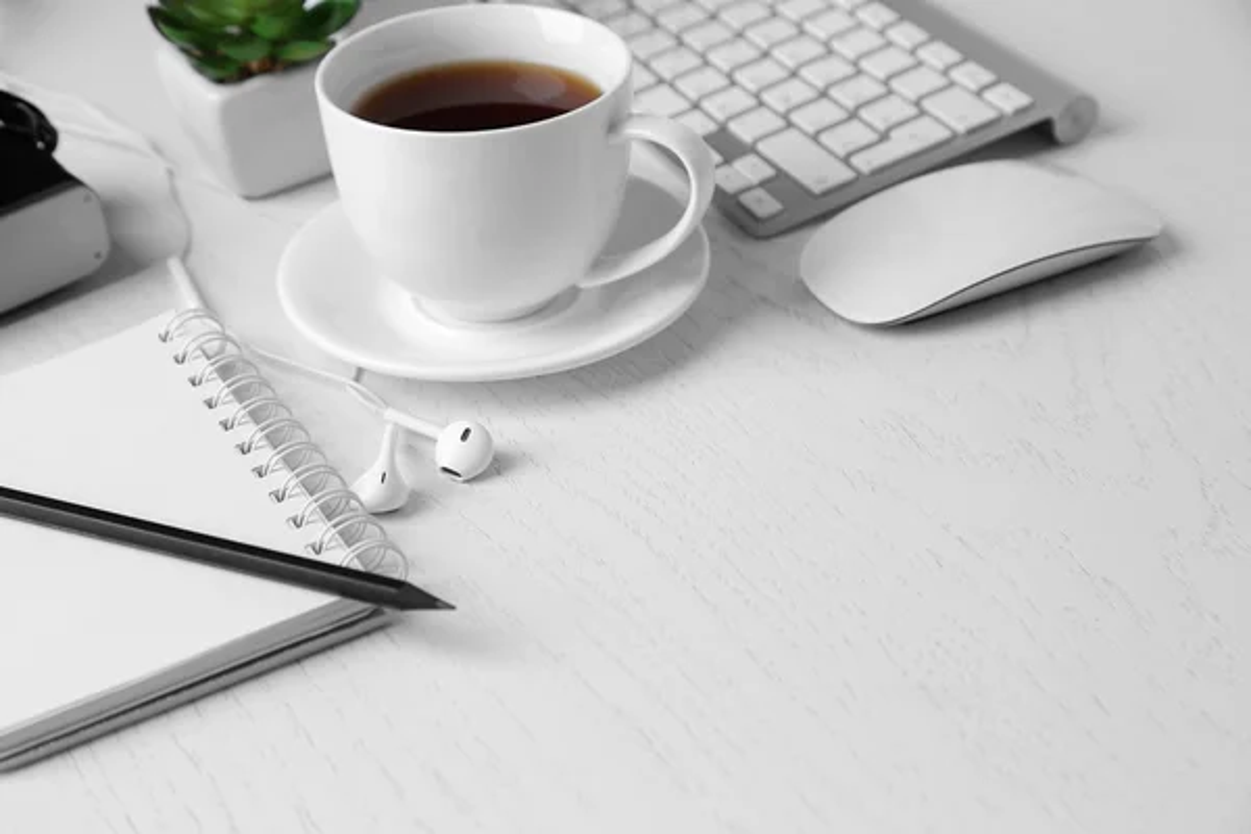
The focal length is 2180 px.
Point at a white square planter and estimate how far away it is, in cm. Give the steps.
Pixel: (249, 124)
Endpoints: (157, 71), (328, 169)
Apparent size = sqrt((328 - 157)^2 + (169 - 71)^2) = 197 px
Real size ≈ 6.7 cm
Depth = focal length * real size / apparent size = 2180 * 6.7 / 197 = 74.1 cm
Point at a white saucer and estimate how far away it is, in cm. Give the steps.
Pixel: (507, 347)
Endpoints: (290, 317), (707, 276)
Apparent size = sqrt((707 - 290)^2 + (317 - 276)^2) = 419 px
Real size ≈ 12.9 cm
Depth = focal length * real size / apparent size = 2180 * 12.9 / 419 = 67.1 cm
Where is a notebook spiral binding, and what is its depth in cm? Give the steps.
Pixel: (280, 445)
Endpoints: (176, 315), (399, 578)
Apparent size = sqrt((399 - 176)^2 + (578 - 315)^2) = 345 px
Real size ≈ 10.0 cm
Depth = focal length * real size / apparent size = 2180 * 10.0 / 345 = 63.2 cm
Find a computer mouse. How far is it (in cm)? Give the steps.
Pixel: (966, 240)
Endpoints: (799, 270), (1154, 211)
Apparent size = sqrt((1154 - 799)^2 + (270 - 211)^2) = 360 px
Real size ≈ 11.1 cm
Depth = focal length * real size / apparent size = 2180 * 11.1 / 360 = 67.2 cm
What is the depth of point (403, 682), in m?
0.573
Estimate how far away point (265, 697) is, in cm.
57.2
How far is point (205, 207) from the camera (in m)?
0.755
